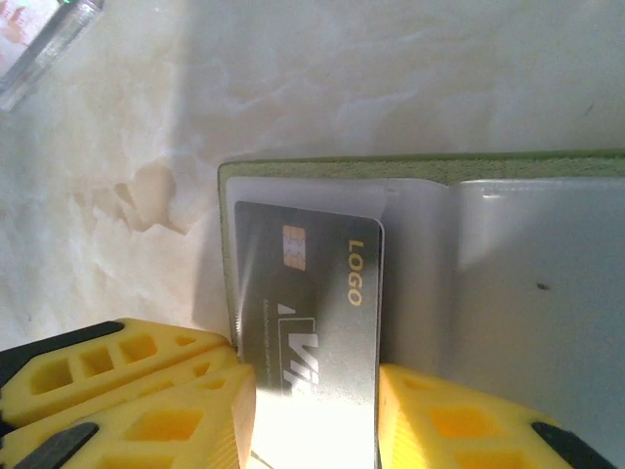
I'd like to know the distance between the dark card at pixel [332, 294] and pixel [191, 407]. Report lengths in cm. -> 4.1
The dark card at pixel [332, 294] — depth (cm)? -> 9.6
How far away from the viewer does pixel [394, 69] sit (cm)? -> 9.1
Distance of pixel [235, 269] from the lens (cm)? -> 12.0
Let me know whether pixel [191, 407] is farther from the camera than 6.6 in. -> Nope
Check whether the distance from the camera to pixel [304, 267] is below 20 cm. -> Yep
